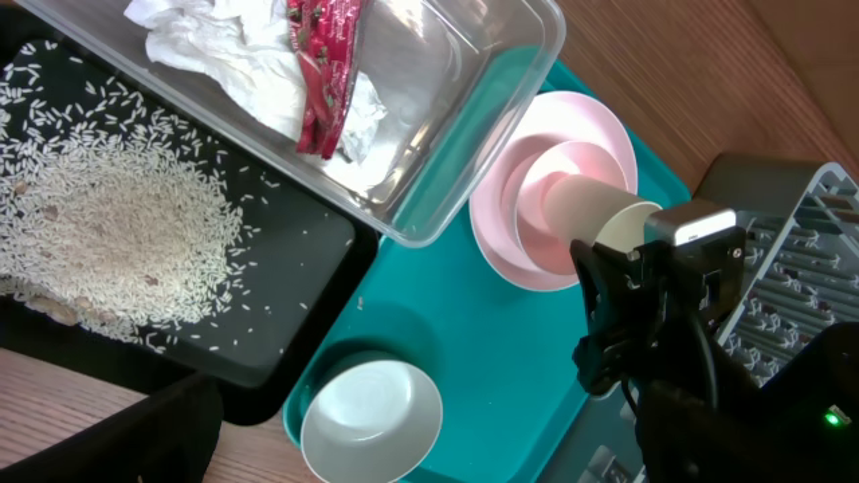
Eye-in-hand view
Question: which direction should the robot hand go, and how much, to face the red wrapper straight on
Roughly is fine.
Answer: Move the gripper 7 centimetres left and 8 centimetres up.

Question: Looking at the gripper, is the white napkin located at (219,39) off to its left or its right?
Answer: Left, that's it.

Question: in my own camera frame should I move up or down so I'm pointing straight at the white napkin
Answer: Up, in the image.

Question: teleop check: sideways distance from claw to the cup located at (371,427)? Roughly is fine.
Answer: Best guess: 6 centimetres left.

